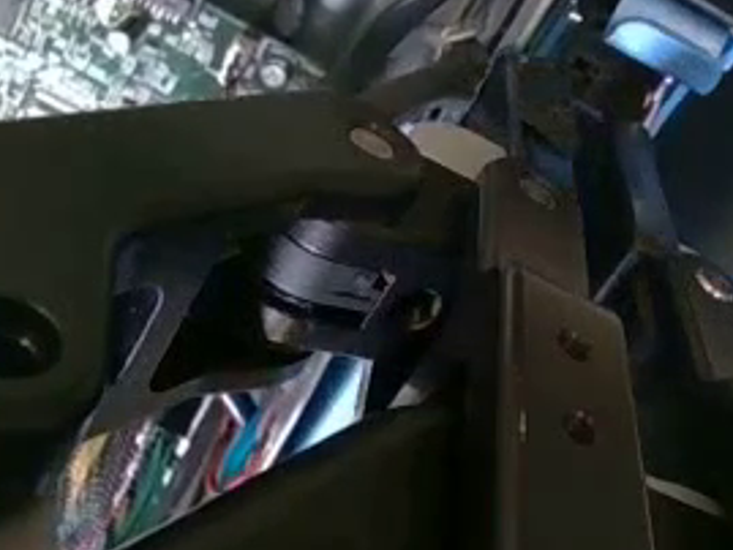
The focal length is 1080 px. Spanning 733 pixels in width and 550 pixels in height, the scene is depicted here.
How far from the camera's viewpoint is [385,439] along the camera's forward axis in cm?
8.4

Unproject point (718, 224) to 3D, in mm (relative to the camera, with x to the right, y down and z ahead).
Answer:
(71, -10, 212)

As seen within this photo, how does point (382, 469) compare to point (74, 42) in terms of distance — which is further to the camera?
point (74, 42)

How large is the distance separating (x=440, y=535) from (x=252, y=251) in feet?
0.12

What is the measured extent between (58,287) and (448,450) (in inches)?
1.22

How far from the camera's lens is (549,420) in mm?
81

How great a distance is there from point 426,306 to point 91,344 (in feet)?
0.14

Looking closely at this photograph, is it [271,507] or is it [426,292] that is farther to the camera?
[426,292]

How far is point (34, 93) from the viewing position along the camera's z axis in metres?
0.31

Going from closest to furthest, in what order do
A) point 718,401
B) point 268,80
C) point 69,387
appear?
point 69,387
point 718,401
point 268,80

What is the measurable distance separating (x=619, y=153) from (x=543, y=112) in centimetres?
1.4

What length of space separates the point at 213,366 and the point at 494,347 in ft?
0.10

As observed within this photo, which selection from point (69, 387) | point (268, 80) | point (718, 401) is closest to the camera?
point (69, 387)

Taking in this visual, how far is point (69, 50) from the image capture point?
0.993 ft

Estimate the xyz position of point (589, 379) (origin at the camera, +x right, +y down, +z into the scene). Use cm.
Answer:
(1.8, 0.9, 8.7)

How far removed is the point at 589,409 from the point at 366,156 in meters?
0.04

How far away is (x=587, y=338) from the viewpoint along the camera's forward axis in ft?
0.30

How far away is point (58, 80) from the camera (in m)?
0.31

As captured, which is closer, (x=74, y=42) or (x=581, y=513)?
(x=581, y=513)

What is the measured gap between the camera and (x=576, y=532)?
7.2 centimetres

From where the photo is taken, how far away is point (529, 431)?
79 millimetres

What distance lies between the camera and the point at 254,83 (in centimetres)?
29.8

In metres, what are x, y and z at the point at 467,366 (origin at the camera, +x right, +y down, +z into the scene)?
(0.009, 0.008, 0.091)
